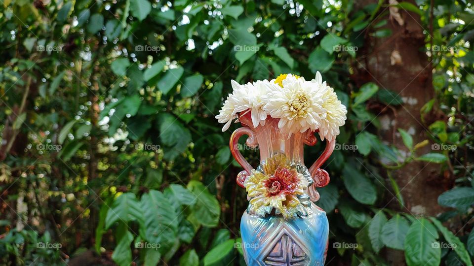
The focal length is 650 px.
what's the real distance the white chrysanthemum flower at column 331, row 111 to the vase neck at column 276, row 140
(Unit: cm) About 7.8 cm.
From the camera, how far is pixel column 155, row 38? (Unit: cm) About 121.7 cm.
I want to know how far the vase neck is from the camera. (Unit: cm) About 83.5 cm.
